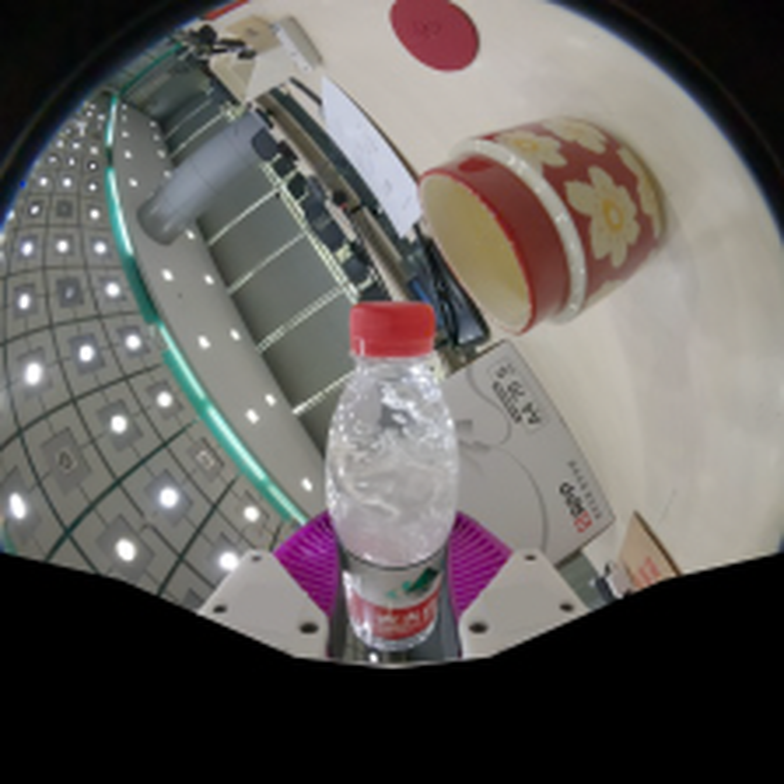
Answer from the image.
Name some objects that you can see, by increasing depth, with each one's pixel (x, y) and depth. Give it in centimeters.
red floral cup: [537, 222]; 7.4 cm
white paper sheet: [351, 131]; 34.6 cm
white cardboard box: [526, 477]; 35.9 cm

